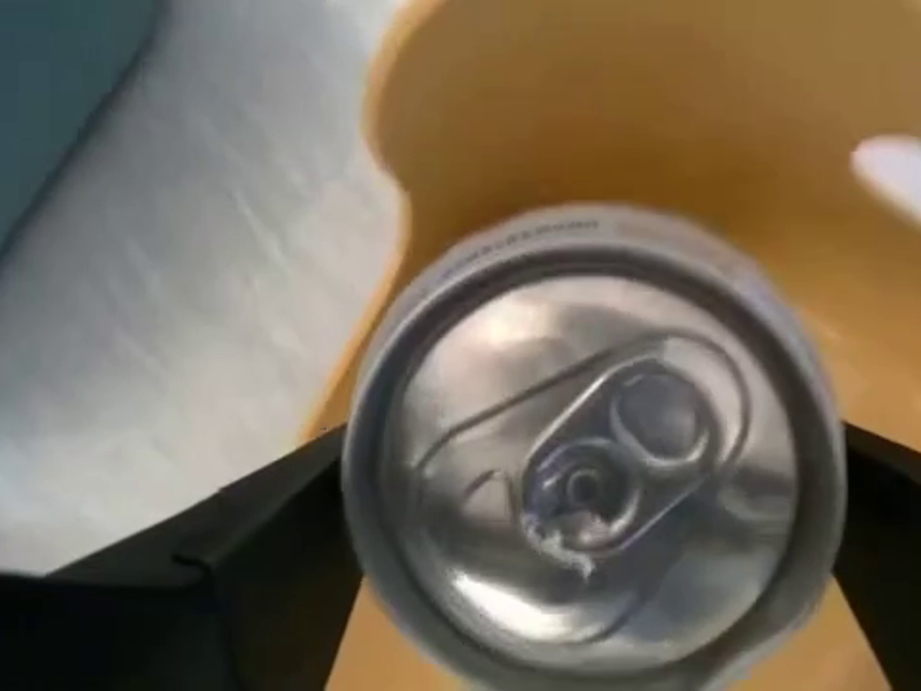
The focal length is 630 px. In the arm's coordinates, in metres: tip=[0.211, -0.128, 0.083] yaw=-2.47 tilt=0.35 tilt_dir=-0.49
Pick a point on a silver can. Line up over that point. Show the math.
Silver can: pixel (590, 452)
Spot straight below the gripper: (600, 454)
Error right in the image ≈ 0.001 m
Error up in the image ≈ 0.007 m
Image right, in the arm's axes = (cos(yaw), sin(yaw)) = (cos(-2.47), sin(-2.47)) = (-0.783, -0.622)
Image up, in the arm's axes = (-sin(yaw), cos(yaw)) = (0.622, -0.783)
Move = error right * image right + error up * image up = 0.001 * (-0.783, -0.622) + 0.007 * (0.622, -0.783) = (0.004, -0.006) m
New position = tip + move = (0.211, -0.128) + (0.004, -0.006) = (0.215, -0.134) m
Length of the move = sqrt(0.004^2 + (-0.006)^2) = 0.007 m
Lined up already (within 0.02 m)? 0.007 < 0.02, so yes
